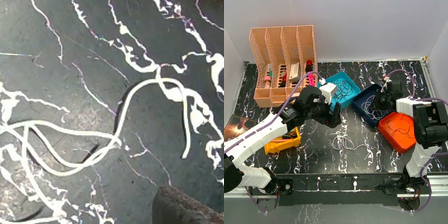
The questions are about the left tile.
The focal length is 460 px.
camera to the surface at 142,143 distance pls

375 mm

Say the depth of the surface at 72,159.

349 mm

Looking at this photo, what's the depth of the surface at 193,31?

400 mm

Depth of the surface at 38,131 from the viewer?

334 mm

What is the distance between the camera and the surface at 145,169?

376 mm

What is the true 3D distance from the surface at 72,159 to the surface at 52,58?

78 mm

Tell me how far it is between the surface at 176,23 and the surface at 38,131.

148 mm

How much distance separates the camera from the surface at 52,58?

344 mm

